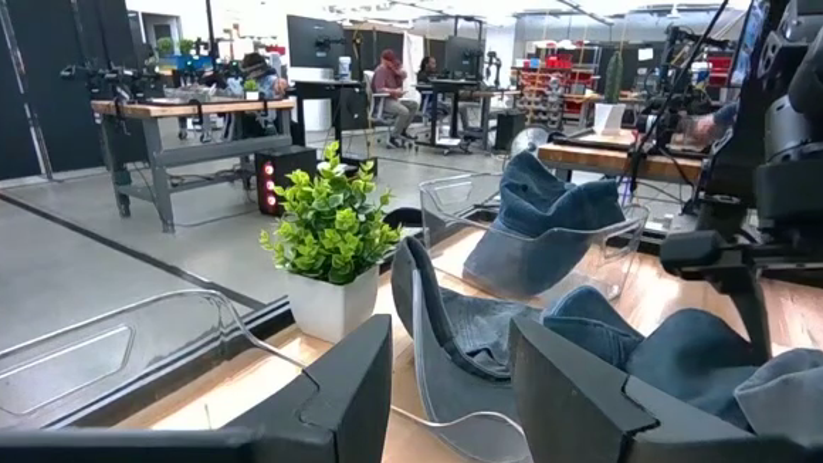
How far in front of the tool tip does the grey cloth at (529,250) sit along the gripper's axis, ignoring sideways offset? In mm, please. 410
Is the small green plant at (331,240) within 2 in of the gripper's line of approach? nope
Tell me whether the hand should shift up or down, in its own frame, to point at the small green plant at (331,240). down
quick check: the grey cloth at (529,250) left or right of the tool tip right
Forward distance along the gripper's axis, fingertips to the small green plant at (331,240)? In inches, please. 10.8
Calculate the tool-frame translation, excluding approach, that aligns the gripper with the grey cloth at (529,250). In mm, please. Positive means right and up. 119, -117
